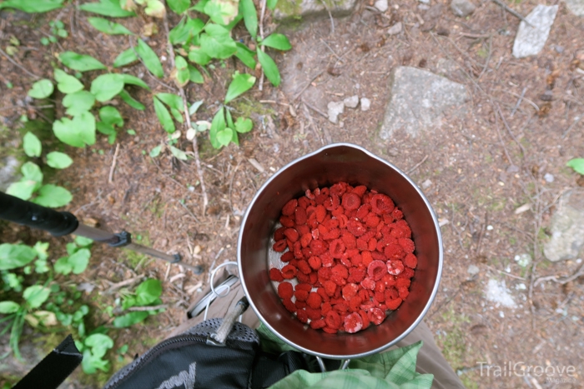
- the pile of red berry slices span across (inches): 4
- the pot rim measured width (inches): 5
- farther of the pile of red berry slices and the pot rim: pile of red berry slices
